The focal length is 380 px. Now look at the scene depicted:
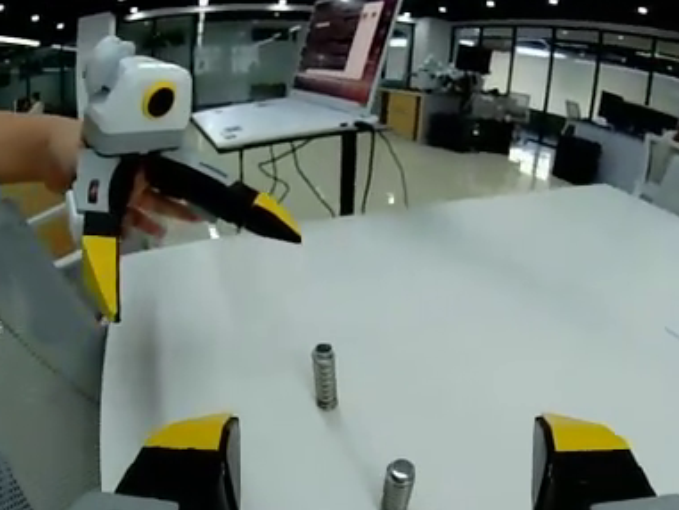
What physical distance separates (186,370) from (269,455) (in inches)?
4.67

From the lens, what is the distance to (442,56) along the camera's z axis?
538.4 cm

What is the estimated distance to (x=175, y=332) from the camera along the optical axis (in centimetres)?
35.0

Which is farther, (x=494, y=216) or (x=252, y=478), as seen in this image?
(x=494, y=216)

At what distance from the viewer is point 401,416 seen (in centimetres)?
26.3

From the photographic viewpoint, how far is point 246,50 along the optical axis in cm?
501.0

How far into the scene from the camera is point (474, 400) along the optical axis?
0.272m

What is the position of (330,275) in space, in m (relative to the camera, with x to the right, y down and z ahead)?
(-0.011, 0.024, 0.454)

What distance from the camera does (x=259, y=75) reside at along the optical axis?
5.151 metres

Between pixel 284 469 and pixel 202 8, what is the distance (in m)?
6.302

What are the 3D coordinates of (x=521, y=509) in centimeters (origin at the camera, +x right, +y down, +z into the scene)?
(11.2, 16.3, 18.0)

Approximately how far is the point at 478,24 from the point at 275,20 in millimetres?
3219

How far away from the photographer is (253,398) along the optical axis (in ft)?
0.917

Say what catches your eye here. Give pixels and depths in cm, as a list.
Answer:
- laptop (339, 43): 66.4 cm

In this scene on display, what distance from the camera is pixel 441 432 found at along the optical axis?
246 mm

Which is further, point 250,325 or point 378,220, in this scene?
point 378,220

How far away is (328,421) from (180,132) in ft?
0.799

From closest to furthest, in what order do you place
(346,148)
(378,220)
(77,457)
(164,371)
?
(77,457) → (164,371) → (378,220) → (346,148)
